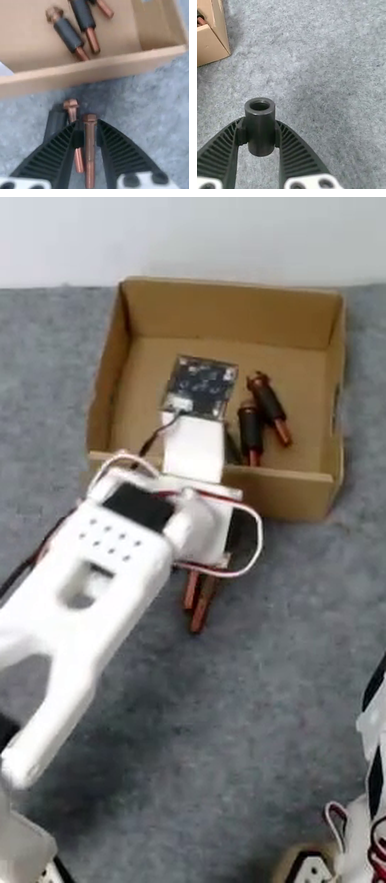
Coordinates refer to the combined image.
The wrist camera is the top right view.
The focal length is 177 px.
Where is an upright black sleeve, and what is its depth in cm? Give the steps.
Pixel: (260, 134)
Endpoints: (237, 127), (275, 127)
Size in the image = 275 - 237 = 38 px
True size ~ 2.4 cm
Depth = focal length * true size / size in the image = 177 * 2.4 / 38 = 11.2 cm
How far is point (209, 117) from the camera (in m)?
0.25
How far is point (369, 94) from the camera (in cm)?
22.4
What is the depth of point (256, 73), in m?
0.26
